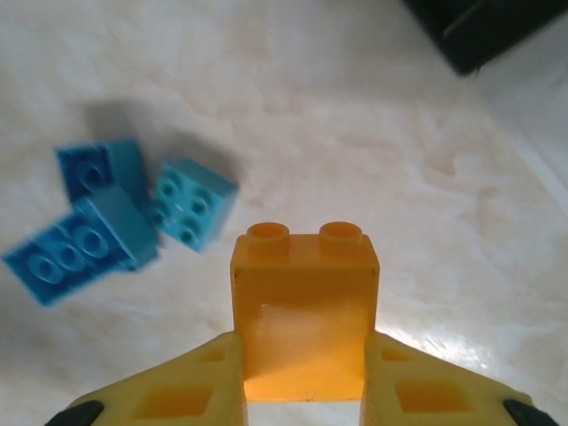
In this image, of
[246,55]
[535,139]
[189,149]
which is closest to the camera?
[535,139]

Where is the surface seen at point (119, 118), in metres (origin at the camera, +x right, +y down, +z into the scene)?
(-0.082, -0.047, 0.206)

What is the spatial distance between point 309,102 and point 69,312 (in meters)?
0.197

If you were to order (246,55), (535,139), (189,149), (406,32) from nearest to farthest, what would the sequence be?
(535,139)
(406,32)
(246,55)
(189,149)

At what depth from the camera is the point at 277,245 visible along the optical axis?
0.294ft

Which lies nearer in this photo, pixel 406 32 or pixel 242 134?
pixel 406 32

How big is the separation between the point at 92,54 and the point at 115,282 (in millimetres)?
124

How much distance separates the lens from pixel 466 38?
114 mm

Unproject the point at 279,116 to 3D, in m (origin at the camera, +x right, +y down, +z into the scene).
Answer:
(-0.002, -0.043, 0.181)

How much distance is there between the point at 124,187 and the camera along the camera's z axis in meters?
0.191

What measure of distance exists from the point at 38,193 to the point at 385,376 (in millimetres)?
232

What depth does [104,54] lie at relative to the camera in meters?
0.198

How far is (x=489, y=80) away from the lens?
0.383 ft

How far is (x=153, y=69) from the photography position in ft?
0.632

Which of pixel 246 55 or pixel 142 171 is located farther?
pixel 142 171

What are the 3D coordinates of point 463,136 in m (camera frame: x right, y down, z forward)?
(0.072, -0.031, 0.161)

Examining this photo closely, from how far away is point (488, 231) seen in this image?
168 millimetres

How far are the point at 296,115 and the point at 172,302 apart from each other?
4.93 inches

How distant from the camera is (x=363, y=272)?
82mm

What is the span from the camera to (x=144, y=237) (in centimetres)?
18.0

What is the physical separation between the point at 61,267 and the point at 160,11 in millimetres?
124

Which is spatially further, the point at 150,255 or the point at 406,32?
the point at 150,255

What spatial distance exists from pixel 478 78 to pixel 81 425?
0.128m
